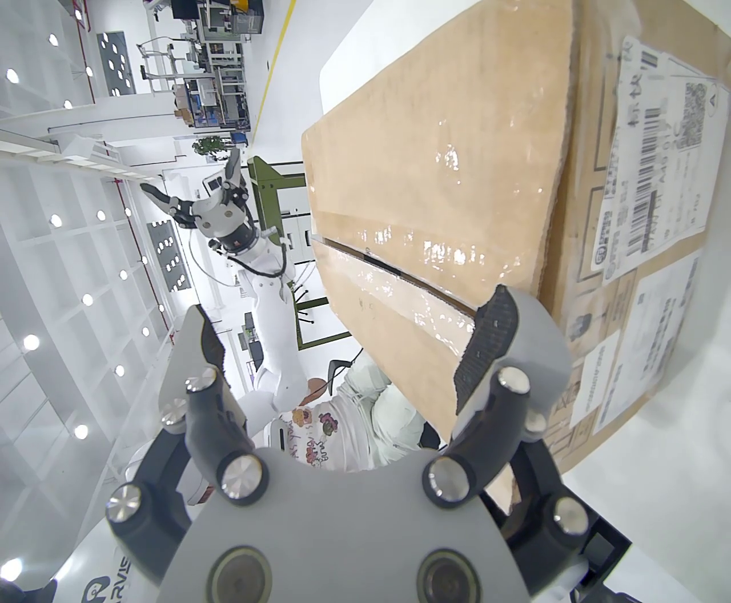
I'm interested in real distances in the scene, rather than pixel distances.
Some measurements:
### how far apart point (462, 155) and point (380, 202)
~7.6cm.

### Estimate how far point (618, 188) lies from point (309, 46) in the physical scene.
~293.3cm.

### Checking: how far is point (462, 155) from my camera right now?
~10.4cm.

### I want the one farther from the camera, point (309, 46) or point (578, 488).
Point (309, 46).

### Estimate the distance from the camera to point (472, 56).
~8.9cm.

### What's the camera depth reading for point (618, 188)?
~8.0cm.

